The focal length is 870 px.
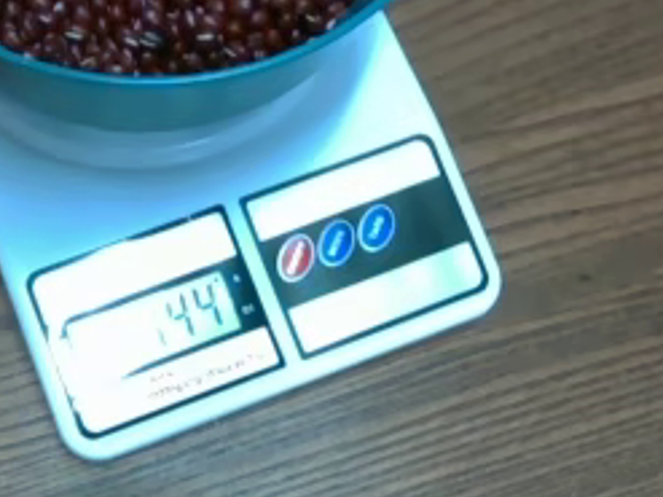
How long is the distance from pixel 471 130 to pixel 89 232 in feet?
0.475

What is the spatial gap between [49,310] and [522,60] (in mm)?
198

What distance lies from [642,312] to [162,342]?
167mm

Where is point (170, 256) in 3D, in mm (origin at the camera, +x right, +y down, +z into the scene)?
(-52, 2, 276)

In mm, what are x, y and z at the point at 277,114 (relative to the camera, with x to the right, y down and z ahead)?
(-18, -42, 287)

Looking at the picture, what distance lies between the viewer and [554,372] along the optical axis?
312 mm

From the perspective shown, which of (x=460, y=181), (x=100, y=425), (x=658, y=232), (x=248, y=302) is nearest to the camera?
(x=100, y=425)

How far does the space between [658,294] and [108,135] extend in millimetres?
199

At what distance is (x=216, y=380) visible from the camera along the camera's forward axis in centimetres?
27.1

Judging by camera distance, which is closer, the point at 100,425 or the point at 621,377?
the point at 100,425

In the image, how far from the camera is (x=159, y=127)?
240 mm

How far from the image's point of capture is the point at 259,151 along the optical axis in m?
0.292

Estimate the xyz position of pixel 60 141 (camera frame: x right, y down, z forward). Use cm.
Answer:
(-8.1, -3.3, 25.7)

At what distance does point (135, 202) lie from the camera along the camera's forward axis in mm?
278

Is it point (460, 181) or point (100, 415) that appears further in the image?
point (460, 181)

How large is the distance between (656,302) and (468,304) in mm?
73

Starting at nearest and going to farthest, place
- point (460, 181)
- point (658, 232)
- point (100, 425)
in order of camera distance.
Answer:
point (100, 425), point (460, 181), point (658, 232)

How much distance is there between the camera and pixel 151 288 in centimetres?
27.2

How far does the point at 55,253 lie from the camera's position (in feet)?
0.877

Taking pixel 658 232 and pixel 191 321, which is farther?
pixel 658 232

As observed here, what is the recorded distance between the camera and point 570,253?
1.077 feet

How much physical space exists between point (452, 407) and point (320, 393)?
0.044 metres

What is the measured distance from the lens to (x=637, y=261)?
0.333 meters
